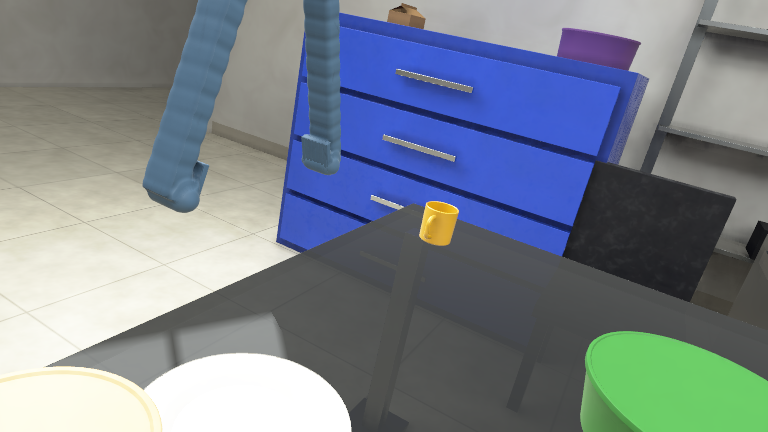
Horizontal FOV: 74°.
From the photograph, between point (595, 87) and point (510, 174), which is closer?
point (595, 87)

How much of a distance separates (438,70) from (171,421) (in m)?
1.86

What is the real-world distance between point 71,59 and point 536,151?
5292 mm

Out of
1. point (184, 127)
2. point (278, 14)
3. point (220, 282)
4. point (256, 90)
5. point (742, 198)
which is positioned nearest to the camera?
point (184, 127)

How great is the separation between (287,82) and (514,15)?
6.296 ft

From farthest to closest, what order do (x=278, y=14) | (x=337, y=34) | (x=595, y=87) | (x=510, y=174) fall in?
(x=278, y=14) > (x=510, y=174) > (x=595, y=87) > (x=337, y=34)

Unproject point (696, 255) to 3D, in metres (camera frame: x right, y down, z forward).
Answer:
(1.144, 0.145, 1.867)

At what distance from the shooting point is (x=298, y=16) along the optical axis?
13.348 ft

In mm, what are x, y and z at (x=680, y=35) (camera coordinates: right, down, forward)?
(1677, -1021, 2885)

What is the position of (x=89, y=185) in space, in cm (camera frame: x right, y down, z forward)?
(-178.5, -18.5, 309.1)

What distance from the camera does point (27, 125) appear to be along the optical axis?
3939 mm

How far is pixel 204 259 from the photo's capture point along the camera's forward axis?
2.52m

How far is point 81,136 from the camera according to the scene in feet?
12.95

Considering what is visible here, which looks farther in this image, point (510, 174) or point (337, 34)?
point (510, 174)

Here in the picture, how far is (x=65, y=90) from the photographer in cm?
526.0

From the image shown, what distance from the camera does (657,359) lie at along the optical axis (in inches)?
30.34

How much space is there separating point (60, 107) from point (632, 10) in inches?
184.04

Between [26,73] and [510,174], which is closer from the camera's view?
[510,174]

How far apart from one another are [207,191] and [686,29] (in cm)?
304.8

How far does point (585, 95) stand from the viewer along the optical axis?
191.7 centimetres

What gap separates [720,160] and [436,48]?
1909 millimetres

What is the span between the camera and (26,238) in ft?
7.78

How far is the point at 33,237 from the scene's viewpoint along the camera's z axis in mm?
2392
